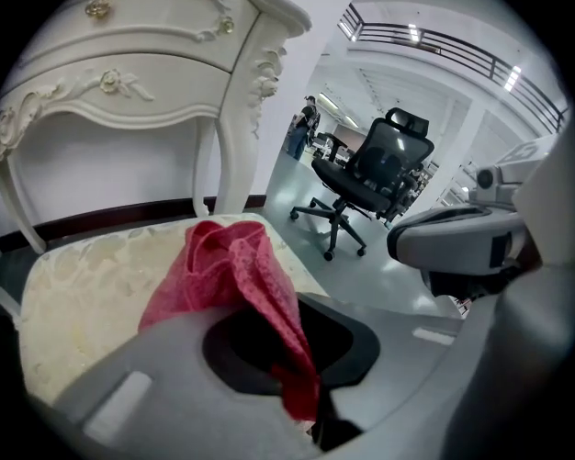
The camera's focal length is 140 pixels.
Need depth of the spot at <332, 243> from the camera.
862 millimeters.
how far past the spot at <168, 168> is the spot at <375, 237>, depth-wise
1004 millimeters.
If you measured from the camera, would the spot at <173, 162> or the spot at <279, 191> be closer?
The spot at <173, 162>.
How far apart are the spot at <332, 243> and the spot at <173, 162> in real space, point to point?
969 millimeters.
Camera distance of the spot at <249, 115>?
191 millimeters.
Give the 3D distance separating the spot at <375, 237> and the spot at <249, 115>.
1706 millimeters.
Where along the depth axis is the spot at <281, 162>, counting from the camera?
2306 millimeters.
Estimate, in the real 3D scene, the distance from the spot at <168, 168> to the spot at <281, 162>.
2109 millimeters.
